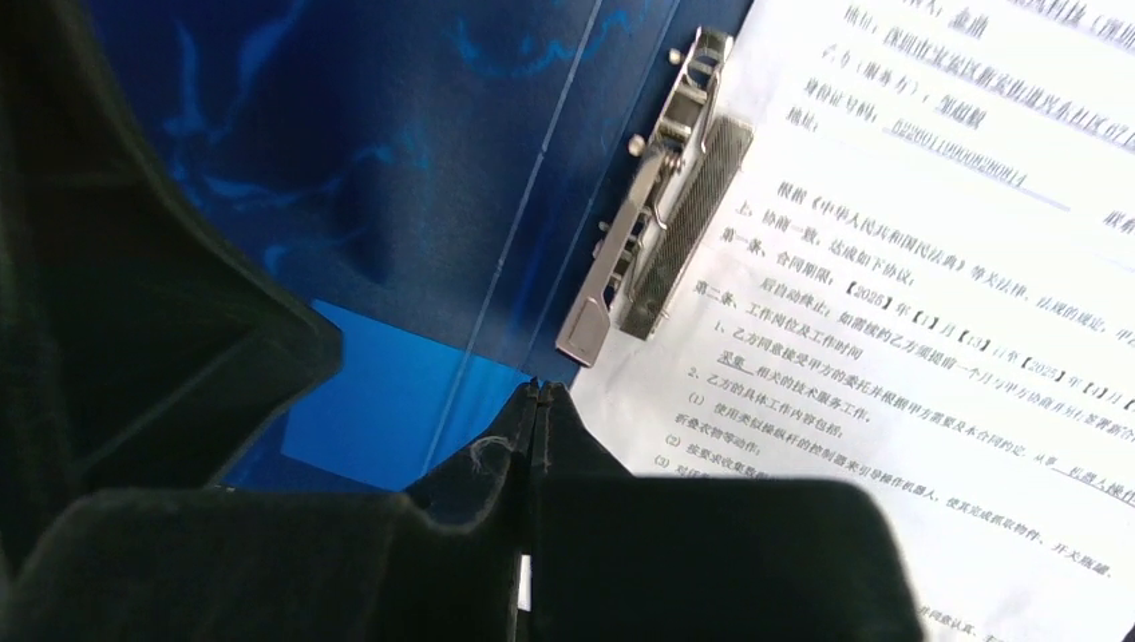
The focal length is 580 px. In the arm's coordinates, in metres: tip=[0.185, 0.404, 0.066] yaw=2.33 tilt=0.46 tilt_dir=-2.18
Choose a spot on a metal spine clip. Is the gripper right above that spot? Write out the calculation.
Metal spine clip: pixel (691, 99)
Where the gripper would land: (555, 326)
Gap right in the image ≈ 0.037 m
Gap up in the image ≈ 0.070 m
Image right, in the arm's axes = (cos(yaw), sin(yaw)) = (cos(2.33), sin(2.33)) = (-0.688, 0.725)
Image up, in the arm's axes = (-sin(yaw), cos(yaw)) = (-0.725, -0.688)
Move = gap right × image right + gap up × image up = 0.037 × (-0.688, 0.725) + 0.070 × (-0.725, -0.688) = (-0.076, -0.021) m
New position = tip + move = (0.185, 0.404) + (-0.076, -0.021) = (0.109, 0.383) m
Distance to move = √((-0.076)² + (-0.021)²) = 0.079 m
Lined up (within 0.02 m)? 0.079 ≥ 0.02, so no
